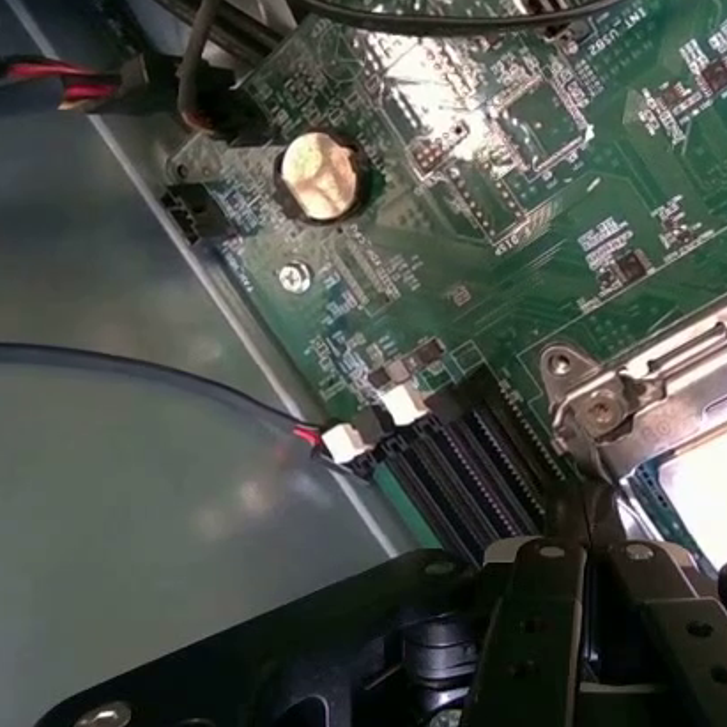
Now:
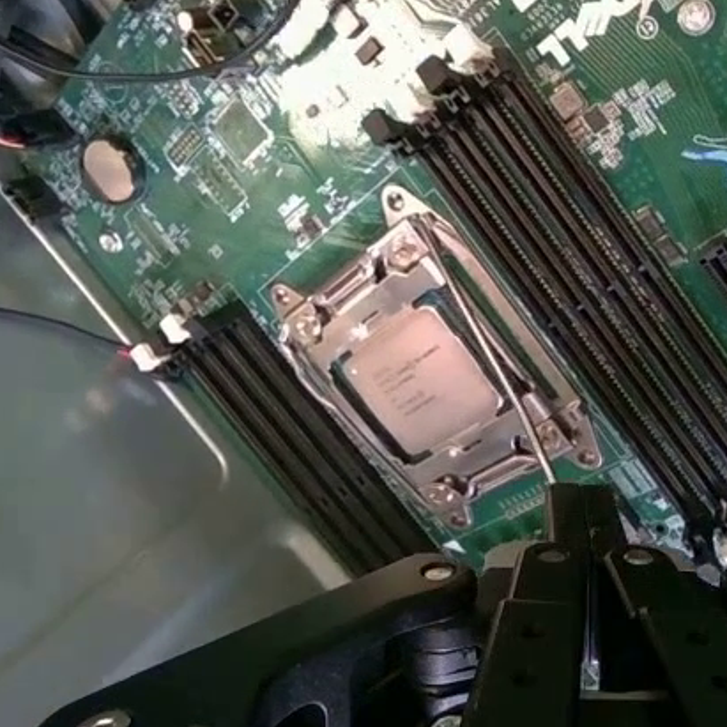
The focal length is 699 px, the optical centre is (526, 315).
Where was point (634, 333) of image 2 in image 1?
out of view
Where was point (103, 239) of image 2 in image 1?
[284, 273]
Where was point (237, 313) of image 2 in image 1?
[486, 385]
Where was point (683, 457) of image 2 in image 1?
out of view
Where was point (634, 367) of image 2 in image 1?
out of view
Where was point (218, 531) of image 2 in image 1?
hidden
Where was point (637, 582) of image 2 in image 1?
on the gripper
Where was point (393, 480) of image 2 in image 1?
hidden
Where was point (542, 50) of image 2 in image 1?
out of view
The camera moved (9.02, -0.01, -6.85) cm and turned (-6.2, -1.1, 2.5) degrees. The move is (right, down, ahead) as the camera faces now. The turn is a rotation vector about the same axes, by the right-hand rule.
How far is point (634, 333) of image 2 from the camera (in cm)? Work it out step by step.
In image 1: out of view, so can't triangulate
Depth ≈ 18.9 cm
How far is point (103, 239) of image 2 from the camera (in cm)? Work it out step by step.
In image 1: (284, 273)
Lens distortion: small
With the camera's turn undone = (284, 273) rotated by (6.2, 1.1, -2.5) degrees = (293, 207)
Parallax in x = 293 − 103 = 190 px
Pixels from centre = 293 − 526 = -233 px
Depth = (focal length × move right − pixels from centre × move ahead) / parallax = (699 × 9.02 − (-233) × (-6.85)) / 190 = (6304.98 − 1596.05) / 190 = 4708.93 / 190 = 24.8 cm
